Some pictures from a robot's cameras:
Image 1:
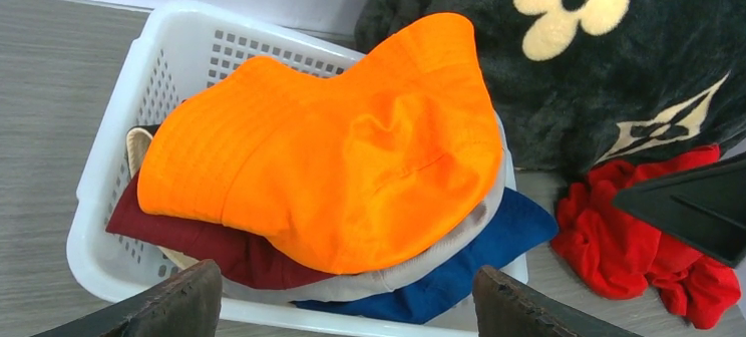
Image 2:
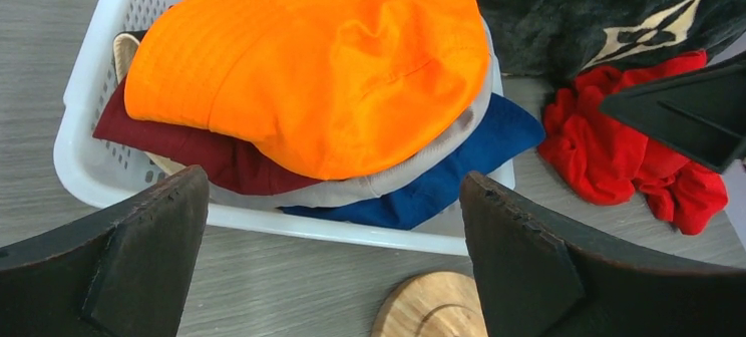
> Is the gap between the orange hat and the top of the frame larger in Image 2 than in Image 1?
No
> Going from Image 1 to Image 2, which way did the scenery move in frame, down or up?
Up
